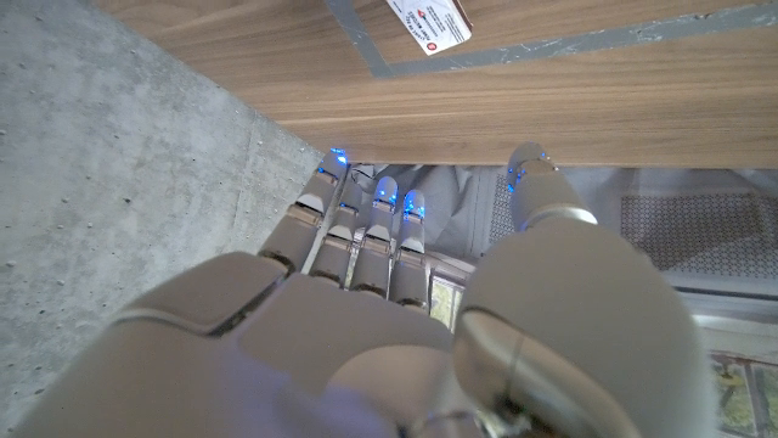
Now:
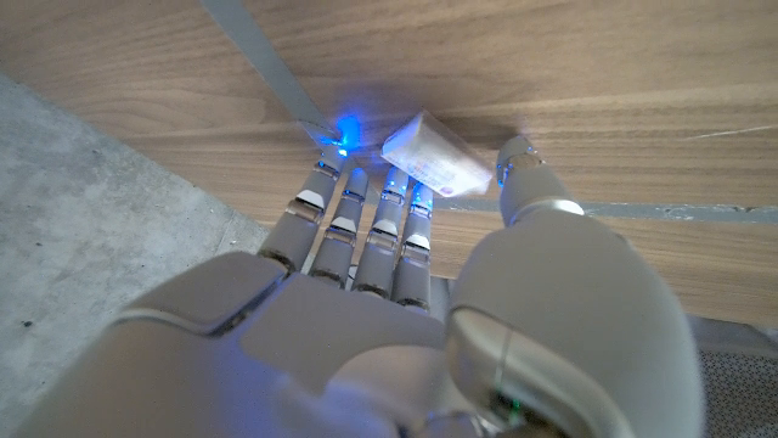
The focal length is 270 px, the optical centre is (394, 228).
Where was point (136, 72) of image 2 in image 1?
out of view
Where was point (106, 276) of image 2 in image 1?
[170, 167]
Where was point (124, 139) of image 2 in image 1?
[153, 37]
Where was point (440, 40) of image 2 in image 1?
out of view
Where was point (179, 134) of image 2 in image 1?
[204, 20]
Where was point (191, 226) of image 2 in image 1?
[223, 126]
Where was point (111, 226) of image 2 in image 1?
[162, 123]
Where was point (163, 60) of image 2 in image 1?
out of view
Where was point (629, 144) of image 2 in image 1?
out of view
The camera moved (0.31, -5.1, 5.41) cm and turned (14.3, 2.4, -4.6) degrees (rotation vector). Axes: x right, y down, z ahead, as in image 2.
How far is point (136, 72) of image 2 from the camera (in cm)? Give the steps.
Same point in image 1: out of view, so can't triangulate
Depth ≈ 15.8 cm
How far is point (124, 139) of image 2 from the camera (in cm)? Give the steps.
Same point in image 1: (153, 37)
Lens distortion: small, but non-square pixels can throw off triangulation
Depth ≈ 24.6 cm
